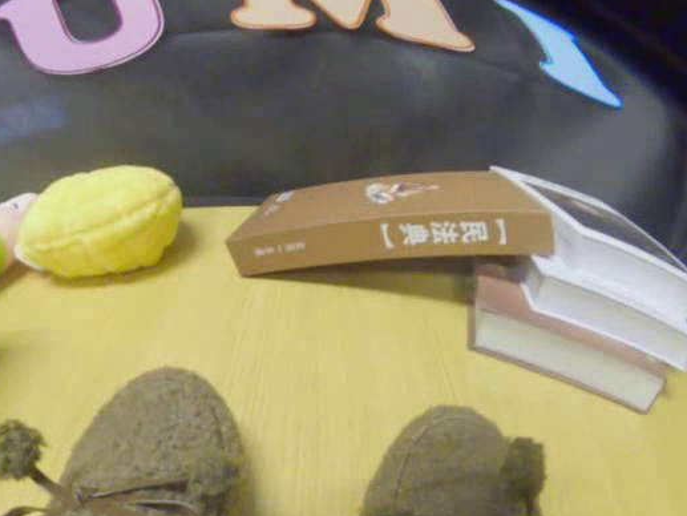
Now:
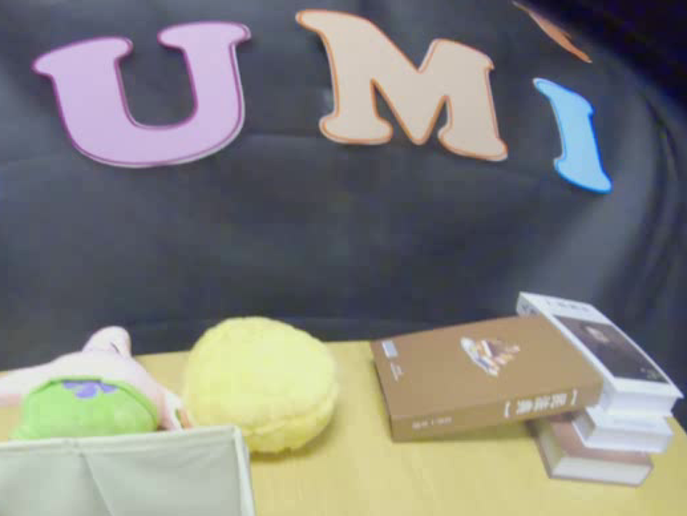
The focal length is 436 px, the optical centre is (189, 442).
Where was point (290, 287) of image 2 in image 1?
[237, 161]
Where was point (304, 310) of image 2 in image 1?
[248, 188]
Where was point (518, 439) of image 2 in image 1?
[440, 301]
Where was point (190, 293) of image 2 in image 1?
hidden
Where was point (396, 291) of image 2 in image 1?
[353, 170]
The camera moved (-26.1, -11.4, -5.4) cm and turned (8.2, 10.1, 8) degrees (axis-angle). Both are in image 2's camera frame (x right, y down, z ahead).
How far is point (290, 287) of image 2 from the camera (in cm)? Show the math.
Match in image 1: (237, 161)
Lens distortion: too large to triangulate
Depth ≈ 64.4 cm
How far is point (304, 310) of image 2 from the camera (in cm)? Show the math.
Match in image 1: (248, 188)
Lens distortion: too large to triangulate
Depth ≈ 67.2 cm
